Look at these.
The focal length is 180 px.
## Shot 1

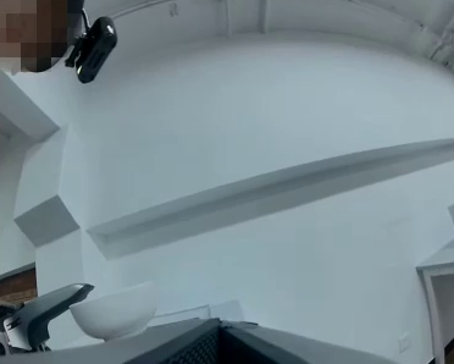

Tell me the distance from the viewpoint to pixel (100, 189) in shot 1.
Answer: 871mm
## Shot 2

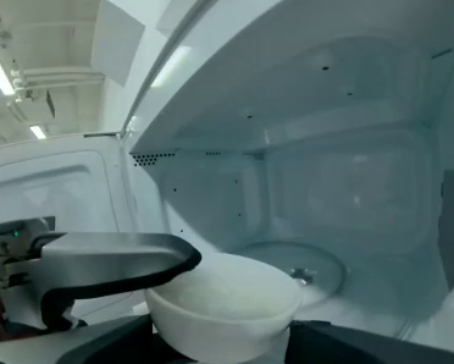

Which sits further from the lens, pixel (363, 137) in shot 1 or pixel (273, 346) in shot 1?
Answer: pixel (363, 137) in shot 1
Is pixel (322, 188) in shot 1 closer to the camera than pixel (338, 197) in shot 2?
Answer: no
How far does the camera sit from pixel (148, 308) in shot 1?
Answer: 139mm
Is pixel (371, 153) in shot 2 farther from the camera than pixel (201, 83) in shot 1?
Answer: no
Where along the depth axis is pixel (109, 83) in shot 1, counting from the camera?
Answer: 1385mm
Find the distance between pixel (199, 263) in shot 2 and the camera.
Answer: 92mm
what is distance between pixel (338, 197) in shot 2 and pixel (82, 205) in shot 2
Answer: 354mm
